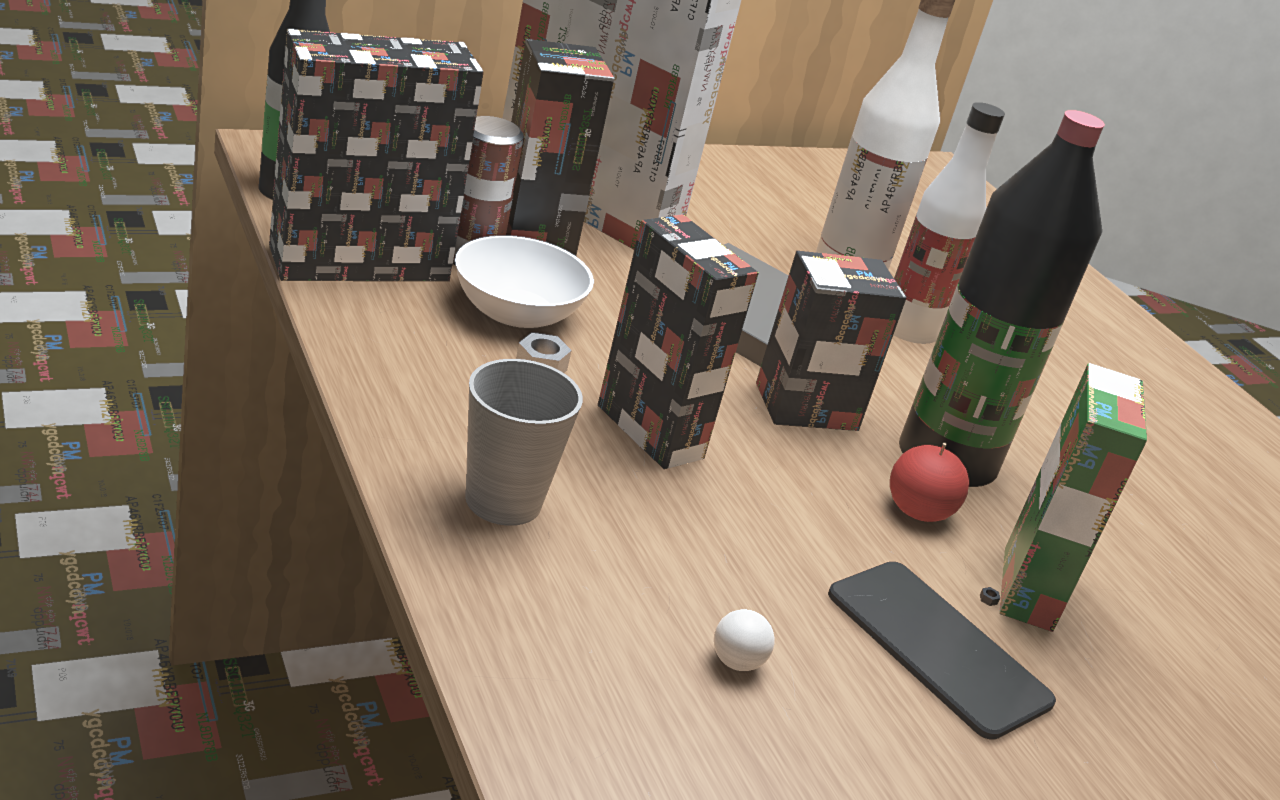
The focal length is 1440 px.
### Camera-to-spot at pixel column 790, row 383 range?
1190 millimeters

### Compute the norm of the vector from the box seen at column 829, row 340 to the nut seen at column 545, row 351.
238 millimeters

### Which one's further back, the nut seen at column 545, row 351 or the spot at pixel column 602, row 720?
the nut seen at column 545, row 351

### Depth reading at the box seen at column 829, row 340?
1172 millimeters

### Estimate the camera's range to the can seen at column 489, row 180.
1270 millimeters

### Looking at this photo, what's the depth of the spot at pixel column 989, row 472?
1195 millimeters

